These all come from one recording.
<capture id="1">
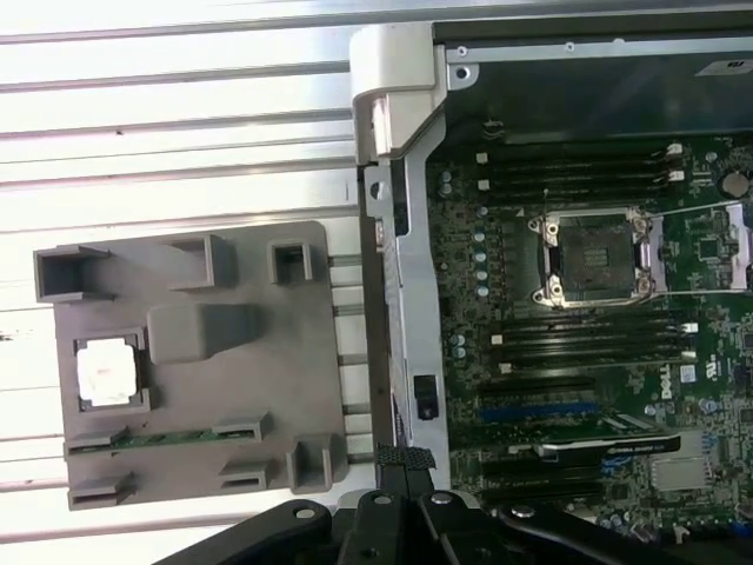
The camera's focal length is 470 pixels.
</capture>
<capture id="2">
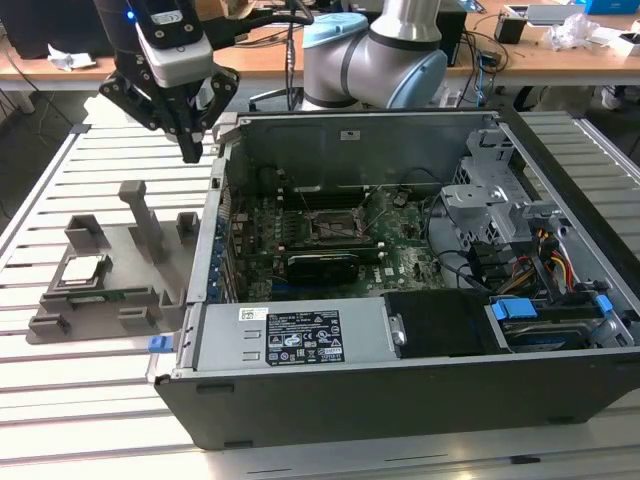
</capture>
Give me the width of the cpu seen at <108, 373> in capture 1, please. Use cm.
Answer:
roughly 4.3 centimeters
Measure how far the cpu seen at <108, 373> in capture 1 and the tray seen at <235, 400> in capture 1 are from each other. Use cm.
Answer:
roughly 9.6 centimeters
